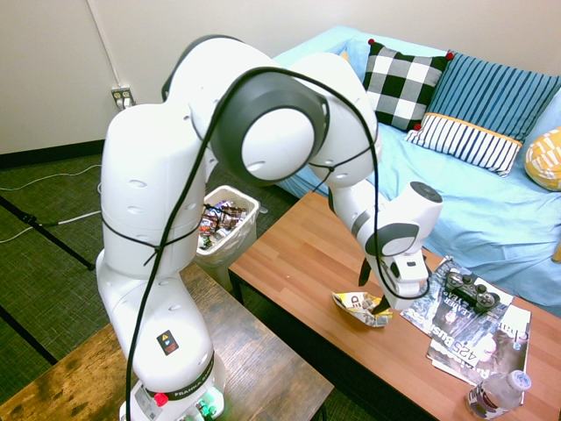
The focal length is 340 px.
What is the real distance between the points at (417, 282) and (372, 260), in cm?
13.2
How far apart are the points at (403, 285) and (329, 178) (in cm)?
34.5
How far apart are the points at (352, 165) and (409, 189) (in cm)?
24.2
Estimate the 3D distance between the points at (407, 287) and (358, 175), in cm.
33.7
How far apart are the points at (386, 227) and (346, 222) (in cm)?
8.6
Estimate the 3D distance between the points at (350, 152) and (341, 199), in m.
0.245
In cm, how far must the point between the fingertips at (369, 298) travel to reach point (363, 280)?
4.7
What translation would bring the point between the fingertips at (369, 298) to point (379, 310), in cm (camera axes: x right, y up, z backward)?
0.9, -1.2, 5.8
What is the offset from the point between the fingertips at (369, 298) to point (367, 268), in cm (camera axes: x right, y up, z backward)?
-0.8, 7.7, 1.5
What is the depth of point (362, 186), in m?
0.659
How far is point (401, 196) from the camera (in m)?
0.623
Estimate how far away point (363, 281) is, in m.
0.869
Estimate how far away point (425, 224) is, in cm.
63.5
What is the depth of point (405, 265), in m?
0.678
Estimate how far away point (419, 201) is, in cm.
60.9
